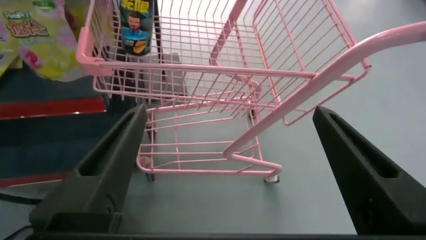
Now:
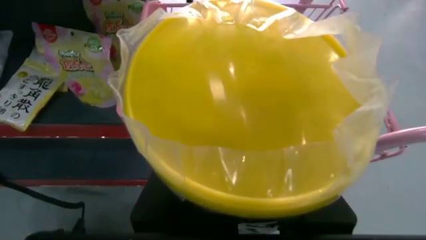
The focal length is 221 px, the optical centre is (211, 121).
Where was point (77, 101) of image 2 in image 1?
[35, 76]
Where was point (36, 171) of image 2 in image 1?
[0, 170]
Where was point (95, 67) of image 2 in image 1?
[50, 30]
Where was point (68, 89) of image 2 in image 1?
[23, 63]
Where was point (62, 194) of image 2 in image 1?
[34, 192]
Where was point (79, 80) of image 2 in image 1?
[33, 48]
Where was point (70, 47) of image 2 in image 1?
[17, 7]
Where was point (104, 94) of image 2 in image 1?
[64, 64]
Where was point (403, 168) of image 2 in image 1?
[371, 128]
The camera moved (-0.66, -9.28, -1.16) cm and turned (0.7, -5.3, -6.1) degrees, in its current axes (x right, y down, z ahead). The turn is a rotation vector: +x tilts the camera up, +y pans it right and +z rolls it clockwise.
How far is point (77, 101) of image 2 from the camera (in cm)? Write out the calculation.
Match in image 1: (35, 76)
Lens distortion: small
With the camera's turn undone = (35, 76) rotated by (-0.7, 5.3, 6.1) degrees = (72, 65)
Parallax in y = 65 - 101 = -36 px
Pixels from centre = 65 - 121 = -56 px
Depth = (focal length × move down - pixels from centre × move ahead) / parallax = (221 × (-9.28) - (-56) × (-1.16)) / (-36) = (-2050.88 - 64.96) / (-36) = -2115.84 / (-36) = 58.8 cm
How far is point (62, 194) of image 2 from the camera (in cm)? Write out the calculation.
Match in image 1: (34, 192)
Lens distortion: small
With the camera's turn undone = (34, 192) rotated by (-0.7, 5.3, 6.1) degrees = (59, 173)
Parallax in y = 173 - 194 = -21 px
Pixels from centre = 173 - 121 = 52 px
Depth = (focal length × move down - pixels from centre × move ahead) / parallax = (221 × (-9.28) - 52 × (-1.16)) / (-21) = (-2050.88 - (-60.32)) / (-21) = -1990.56 / (-21) = 94.8 cm
